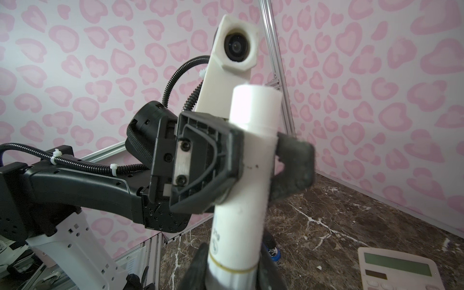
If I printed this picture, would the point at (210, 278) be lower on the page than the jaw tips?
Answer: yes
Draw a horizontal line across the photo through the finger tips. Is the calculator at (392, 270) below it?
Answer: yes
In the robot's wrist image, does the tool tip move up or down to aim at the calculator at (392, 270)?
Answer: down
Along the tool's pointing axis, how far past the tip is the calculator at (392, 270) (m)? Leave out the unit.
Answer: 0.122
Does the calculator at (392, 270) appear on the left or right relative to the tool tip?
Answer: right
